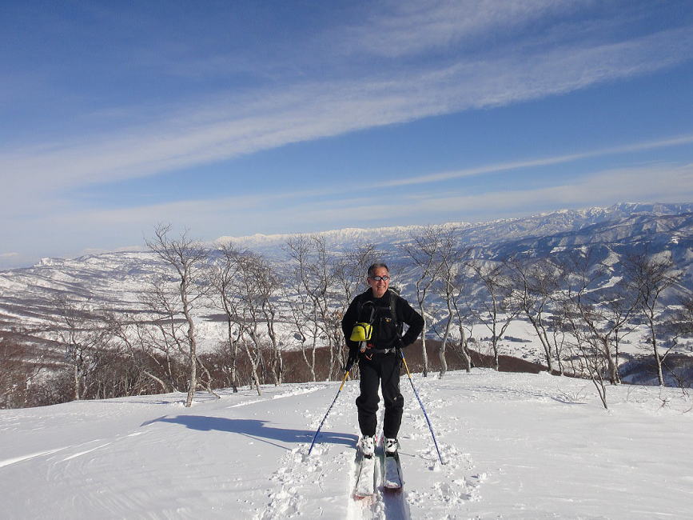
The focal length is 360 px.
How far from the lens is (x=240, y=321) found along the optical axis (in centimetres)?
2438

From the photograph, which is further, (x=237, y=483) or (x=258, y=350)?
(x=258, y=350)

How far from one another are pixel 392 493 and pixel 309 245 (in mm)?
23004

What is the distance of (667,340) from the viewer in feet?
90.9

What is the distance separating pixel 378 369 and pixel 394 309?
0.81 m

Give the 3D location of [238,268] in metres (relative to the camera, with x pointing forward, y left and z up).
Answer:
(23.81, 7.07, -0.55)

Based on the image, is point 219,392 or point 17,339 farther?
point 17,339

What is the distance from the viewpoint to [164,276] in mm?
21250

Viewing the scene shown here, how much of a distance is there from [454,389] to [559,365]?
20906 millimetres

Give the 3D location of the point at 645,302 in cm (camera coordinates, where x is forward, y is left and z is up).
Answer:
(2238, -1840, -263)

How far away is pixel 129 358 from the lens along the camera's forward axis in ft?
117

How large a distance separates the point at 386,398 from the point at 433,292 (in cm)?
1989

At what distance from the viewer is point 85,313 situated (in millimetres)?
32312

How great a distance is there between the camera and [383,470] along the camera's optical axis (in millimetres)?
4320

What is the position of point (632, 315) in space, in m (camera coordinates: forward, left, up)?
(22.44, -17.66, -3.43)

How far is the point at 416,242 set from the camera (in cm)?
2406

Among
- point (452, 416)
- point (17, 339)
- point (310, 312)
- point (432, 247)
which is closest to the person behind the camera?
point (452, 416)

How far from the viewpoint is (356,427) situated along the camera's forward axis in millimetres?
6152

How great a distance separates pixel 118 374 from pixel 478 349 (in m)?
40.3

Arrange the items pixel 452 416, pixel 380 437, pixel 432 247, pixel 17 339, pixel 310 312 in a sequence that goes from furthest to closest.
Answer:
pixel 17 339 > pixel 310 312 > pixel 432 247 > pixel 452 416 > pixel 380 437

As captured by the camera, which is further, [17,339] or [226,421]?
[17,339]

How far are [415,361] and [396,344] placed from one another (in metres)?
41.9

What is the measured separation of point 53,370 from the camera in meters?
39.6
